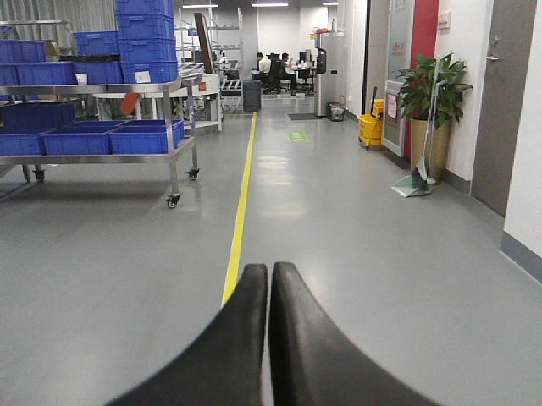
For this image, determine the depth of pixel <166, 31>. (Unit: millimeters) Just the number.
3010
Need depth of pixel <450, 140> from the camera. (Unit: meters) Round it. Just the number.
3.43
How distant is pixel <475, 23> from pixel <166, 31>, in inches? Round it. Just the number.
88
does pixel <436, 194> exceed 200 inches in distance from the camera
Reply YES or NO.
NO
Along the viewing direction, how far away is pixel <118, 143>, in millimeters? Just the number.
3009
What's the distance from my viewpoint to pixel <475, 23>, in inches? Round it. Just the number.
120
